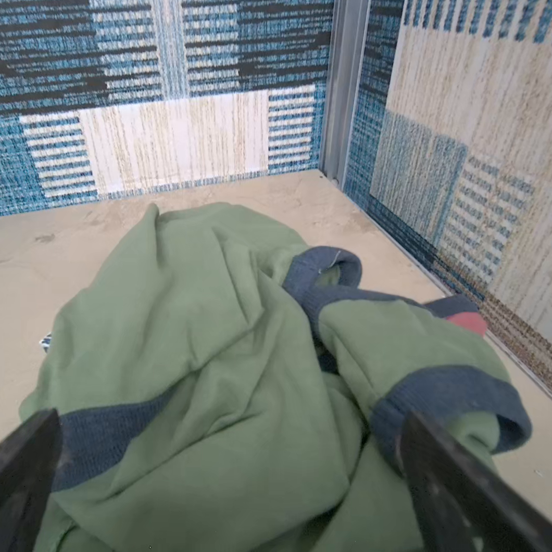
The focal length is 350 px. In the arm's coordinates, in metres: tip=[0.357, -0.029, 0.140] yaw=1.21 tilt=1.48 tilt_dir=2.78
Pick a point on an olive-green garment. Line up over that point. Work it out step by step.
Olive-green garment: at (222, 349)
Going straight down, the gripper lands at: (231, 502)
Error right in the picture ≈ -0.003 m
Error up in the picture ≈ 0.047 m
Picture right, in the arm's axes = (cos(yaw), sin(yaw)) = (cos(1.21), sin(1.21)) = (0.353, 0.936)
Picture up, in the arm's axes = (-sin(yaw), cos(yaw)) = (-0.936, 0.353)
Move = error right · picture right + error up · picture up = -0.003 · (0.353, 0.936) + 0.047 · (-0.936, 0.353) = (-0.045, 0.014) m
New position = tip + move = (0.357, -0.029) + (-0.045, 0.014) = (0.312, -0.015) m
Distance to move = √((-0.045)² + 0.014²) = 0.047 m
Lined up to begin with (within 0.02 m)? 0.047 ≥ 0.02, so no
